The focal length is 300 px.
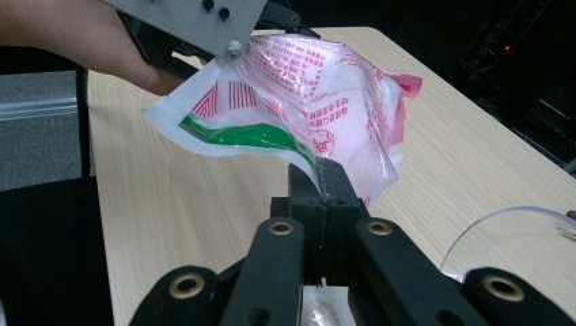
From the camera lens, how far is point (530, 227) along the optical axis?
0.130m

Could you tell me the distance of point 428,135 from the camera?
1.445 feet

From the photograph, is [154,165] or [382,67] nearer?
[154,165]

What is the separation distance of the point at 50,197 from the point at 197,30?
363 millimetres

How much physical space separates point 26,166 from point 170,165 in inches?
39.66

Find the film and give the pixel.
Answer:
(319, 178)

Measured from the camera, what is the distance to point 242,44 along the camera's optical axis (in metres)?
0.125

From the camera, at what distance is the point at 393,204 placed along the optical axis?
1.104 ft

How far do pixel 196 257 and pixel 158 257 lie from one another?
31mm

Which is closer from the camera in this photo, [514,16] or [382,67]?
[382,67]

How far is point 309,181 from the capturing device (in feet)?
0.322

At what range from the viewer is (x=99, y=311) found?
29.7 cm

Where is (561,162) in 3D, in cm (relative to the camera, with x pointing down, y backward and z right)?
(-0.2, -156.0, 145.8)

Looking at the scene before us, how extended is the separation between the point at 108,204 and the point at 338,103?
0.808 feet

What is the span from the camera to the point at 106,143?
325 millimetres

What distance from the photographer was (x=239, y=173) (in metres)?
0.327

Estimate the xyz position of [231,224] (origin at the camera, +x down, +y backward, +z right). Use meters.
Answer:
(0.060, -0.283, -0.054)

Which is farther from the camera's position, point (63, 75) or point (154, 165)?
point (63, 75)
